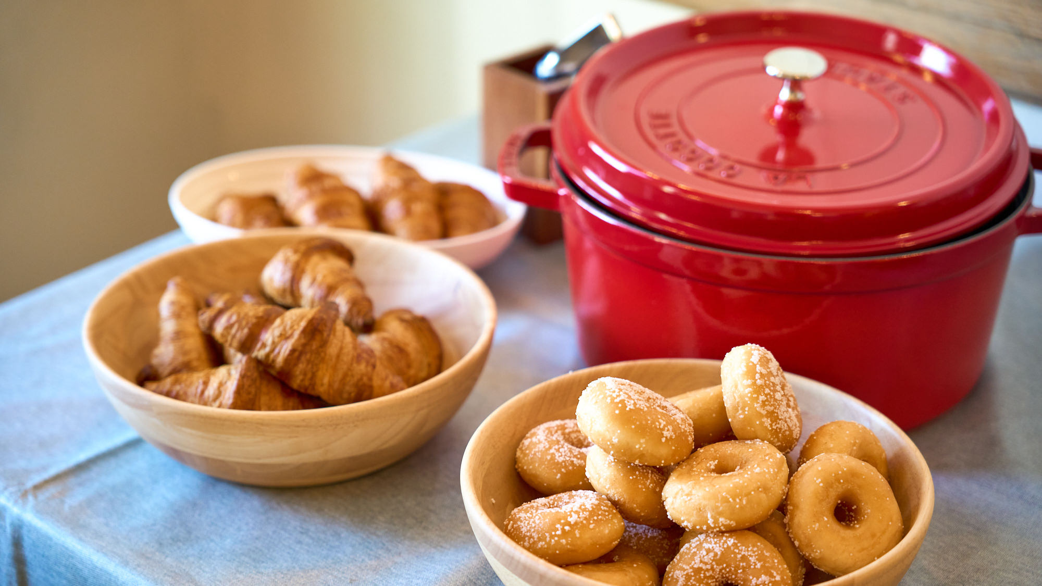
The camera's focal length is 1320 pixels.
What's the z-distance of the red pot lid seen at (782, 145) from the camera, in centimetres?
From where the picture was taken, the red pot lid seen at (782, 145) is about 78.9 centimetres away.
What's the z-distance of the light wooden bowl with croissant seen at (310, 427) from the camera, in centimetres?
From where the picture was taken, the light wooden bowl with croissant seen at (310, 427) is about 71.8 centimetres away.
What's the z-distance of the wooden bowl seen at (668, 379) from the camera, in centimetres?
From where the picture was taken, the wooden bowl seen at (668, 379) is about 75.4 centimetres away.
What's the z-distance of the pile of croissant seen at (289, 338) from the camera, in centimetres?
From where the picture was taken, the pile of croissant seen at (289, 338) is about 74.3 centimetres away.
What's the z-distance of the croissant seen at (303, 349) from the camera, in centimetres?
From where the picture was taken, the croissant seen at (303, 349) is about 74.0 centimetres away.
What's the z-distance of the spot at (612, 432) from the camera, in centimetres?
From where the picture was taken, the spot at (612, 432) is about 64.6 centimetres away.
